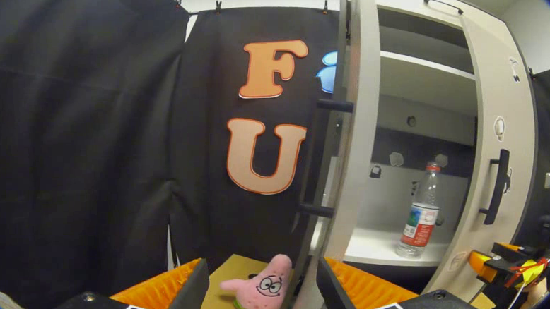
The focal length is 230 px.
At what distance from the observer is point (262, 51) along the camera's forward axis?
79.0 cm

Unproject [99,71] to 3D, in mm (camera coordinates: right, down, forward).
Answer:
(-518, -281, 478)

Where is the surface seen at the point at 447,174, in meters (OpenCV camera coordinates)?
(0.527, 0.070, 0.543)

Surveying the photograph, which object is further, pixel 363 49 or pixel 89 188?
pixel 89 188

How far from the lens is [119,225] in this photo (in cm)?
54.6

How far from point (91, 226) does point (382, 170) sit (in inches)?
33.62

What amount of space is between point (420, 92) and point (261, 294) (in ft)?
2.23

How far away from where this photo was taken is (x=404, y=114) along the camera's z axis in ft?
1.91

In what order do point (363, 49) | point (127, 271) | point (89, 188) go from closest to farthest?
point (363, 49)
point (89, 188)
point (127, 271)

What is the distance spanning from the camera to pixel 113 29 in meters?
0.49

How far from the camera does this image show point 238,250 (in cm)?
77.7

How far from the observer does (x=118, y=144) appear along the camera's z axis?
0.56m

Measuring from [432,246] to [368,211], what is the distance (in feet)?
0.75

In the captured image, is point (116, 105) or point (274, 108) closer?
point (116, 105)

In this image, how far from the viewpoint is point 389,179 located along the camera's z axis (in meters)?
0.59

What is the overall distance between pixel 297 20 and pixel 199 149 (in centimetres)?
73.5

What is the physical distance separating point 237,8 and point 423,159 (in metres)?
1.09

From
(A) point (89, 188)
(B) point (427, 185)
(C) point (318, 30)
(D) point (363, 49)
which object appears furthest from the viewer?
(C) point (318, 30)

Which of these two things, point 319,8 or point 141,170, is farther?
point 319,8

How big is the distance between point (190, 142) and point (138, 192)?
0.28m

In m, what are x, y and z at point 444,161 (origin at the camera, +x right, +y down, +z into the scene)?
(0.515, 0.024, 0.547)

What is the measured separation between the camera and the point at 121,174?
568mm

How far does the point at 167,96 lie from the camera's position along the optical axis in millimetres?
745
